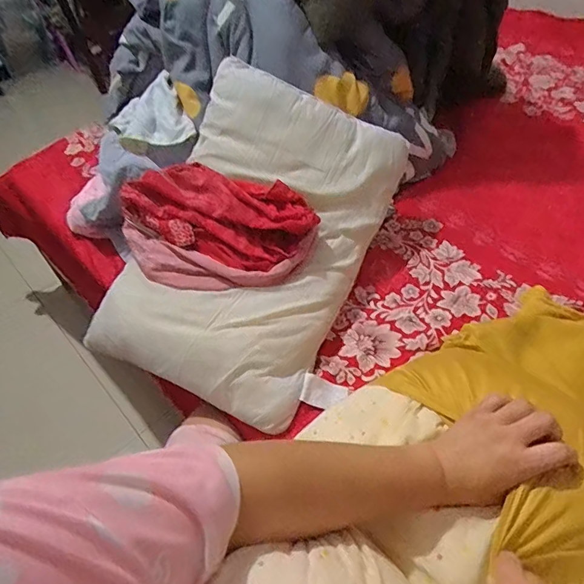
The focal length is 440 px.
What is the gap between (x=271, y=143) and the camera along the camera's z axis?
2.718 feet

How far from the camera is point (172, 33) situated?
0.91m

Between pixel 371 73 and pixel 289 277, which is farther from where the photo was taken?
pixel 371 73

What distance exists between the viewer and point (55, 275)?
1.61 meters

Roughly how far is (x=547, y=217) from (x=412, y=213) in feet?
0.96

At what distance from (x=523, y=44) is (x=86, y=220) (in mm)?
1451

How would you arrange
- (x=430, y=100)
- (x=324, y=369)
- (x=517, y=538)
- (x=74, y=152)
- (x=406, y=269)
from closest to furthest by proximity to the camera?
(x=517, y=538) → (x=324, y=369) → (x=406, y=269) → (x=430, y=100) → (x=74, y=152)

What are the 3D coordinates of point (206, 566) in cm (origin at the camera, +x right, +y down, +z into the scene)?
(-5.9, 18.8, 30.2)

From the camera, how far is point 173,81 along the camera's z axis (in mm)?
1020

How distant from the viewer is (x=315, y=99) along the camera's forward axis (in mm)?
847

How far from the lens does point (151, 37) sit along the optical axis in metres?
1.02

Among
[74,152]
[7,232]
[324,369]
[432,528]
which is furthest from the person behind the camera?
[7,232]

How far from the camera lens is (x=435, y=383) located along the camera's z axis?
55.7cm

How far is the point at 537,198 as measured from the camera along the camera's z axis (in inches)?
39.80

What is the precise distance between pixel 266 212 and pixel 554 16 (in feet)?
4.31

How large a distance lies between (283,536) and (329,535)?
52 millimetres

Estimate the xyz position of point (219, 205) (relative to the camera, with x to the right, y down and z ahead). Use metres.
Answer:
(-0.132, -0.156, 0.797)

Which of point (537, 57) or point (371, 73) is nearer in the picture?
point (371, 73)

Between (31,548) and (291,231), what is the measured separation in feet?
2.04

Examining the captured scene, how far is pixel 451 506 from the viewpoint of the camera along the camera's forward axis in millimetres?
431

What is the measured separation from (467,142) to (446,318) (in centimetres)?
58.4

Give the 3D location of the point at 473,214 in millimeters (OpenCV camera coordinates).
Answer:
(408, -175, 995)

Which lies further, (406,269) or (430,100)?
(430,100)
